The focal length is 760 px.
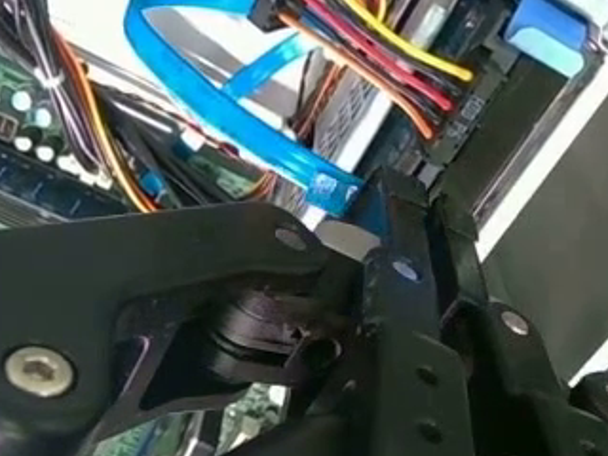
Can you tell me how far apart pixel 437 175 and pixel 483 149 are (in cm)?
1.2

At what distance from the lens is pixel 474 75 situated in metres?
0.160

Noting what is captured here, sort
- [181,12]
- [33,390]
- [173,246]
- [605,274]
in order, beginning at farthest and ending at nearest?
[181,12], [605,274], [173,246], [33,390]

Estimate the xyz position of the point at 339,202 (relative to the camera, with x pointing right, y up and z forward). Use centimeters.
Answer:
(0.8, 0.5, 16.6)

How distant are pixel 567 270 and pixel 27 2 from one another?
0.641ft

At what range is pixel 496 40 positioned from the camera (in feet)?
0.534

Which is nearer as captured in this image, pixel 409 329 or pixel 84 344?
pixel 84 344

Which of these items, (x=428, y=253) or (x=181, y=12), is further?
(x=181, y=12)

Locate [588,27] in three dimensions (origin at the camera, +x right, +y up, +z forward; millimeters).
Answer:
(61, 43, 160)

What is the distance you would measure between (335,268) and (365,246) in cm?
1.7

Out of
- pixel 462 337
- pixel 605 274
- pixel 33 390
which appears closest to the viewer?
pixel 33 390

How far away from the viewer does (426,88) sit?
16.4 cm

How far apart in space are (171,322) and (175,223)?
14 millimetres

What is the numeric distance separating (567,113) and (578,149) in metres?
0.131

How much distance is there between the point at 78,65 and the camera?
25.9 centimetres

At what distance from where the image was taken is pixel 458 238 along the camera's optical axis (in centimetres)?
14.6

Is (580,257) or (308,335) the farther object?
(580,257)

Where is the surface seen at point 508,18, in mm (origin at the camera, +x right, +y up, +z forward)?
(44, 45, 161)

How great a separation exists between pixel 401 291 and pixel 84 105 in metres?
0.179

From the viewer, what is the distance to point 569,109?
0.168 metres

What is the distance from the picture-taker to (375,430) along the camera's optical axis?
7.7 cm

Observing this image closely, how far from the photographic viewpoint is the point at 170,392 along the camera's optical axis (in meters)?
0.108

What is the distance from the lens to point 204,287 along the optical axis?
0.319 ft
